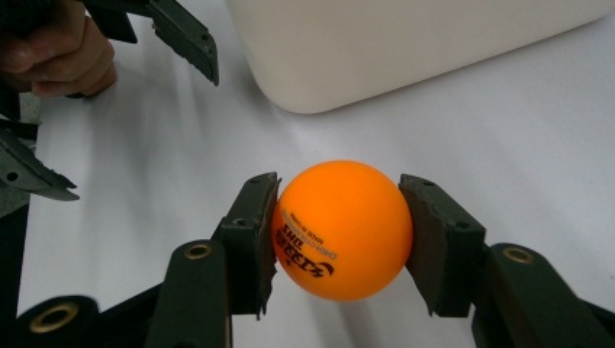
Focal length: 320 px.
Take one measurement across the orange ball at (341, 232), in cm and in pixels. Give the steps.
Actual size ≈ 3.2 cm
Edge pixels: (341, 161), (341, 299)
Size in the image = 299 - 161 = 138 px
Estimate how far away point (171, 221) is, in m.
0.17
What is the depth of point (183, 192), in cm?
17.9
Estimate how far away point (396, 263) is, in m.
0.07
